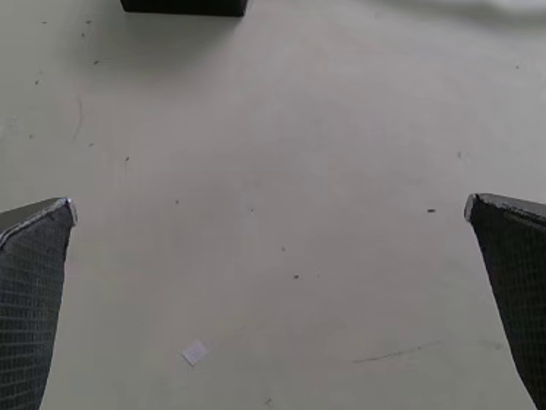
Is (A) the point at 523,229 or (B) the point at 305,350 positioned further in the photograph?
(B) the point at 305,350

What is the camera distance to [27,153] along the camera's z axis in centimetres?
18.0

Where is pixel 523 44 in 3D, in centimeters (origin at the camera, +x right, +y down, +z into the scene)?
(7.9, -5.1, 18.8)

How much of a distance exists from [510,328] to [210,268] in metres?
0.084

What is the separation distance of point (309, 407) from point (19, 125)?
12.8 centimetres

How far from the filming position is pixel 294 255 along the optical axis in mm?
158

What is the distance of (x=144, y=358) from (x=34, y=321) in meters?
0.068

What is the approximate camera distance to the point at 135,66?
0.640 ft

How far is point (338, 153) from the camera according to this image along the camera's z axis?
6.83 inches

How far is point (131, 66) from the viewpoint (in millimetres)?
195

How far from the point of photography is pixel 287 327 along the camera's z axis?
0.150m

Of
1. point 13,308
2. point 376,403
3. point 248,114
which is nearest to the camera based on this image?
point 13,308

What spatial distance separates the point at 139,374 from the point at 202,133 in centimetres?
7.6

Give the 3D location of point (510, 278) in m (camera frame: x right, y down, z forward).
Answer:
(0.037, 0.011, 0.093)

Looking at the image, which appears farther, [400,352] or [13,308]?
[400,352]

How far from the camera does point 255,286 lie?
155 mm

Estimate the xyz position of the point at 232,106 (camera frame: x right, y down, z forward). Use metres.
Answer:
(-0.013, -0.032, 0.185)

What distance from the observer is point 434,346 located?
13.8 centimetres

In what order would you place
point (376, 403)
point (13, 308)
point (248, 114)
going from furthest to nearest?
point (248, 114) > point (376, 403) > point (13, 308)

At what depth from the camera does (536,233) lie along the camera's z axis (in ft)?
0.277

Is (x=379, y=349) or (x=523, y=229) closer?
(x=523, y=229)

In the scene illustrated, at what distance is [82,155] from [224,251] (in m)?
0.058
